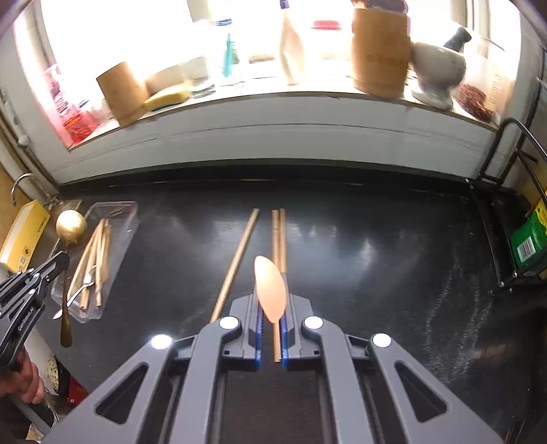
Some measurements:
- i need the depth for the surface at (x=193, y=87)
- 33.7 cm
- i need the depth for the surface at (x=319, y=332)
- 7.1 cm
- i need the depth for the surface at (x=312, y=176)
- 40.8 cm
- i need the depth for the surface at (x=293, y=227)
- 36.0 cm
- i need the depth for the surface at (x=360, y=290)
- 28.1 cm
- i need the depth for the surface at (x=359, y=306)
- 26.8 cm
